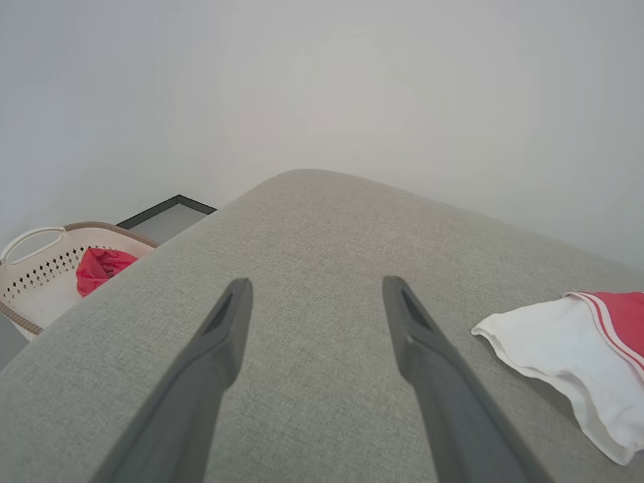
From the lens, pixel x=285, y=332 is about 253 millimeters away.
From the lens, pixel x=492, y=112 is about 582 millimeters away.
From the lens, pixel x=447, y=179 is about 678 millimeters away.
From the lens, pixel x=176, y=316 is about 259 millimeters away.
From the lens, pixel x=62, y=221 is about 751 millimeters away.
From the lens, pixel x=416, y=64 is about 590 millimeters away.
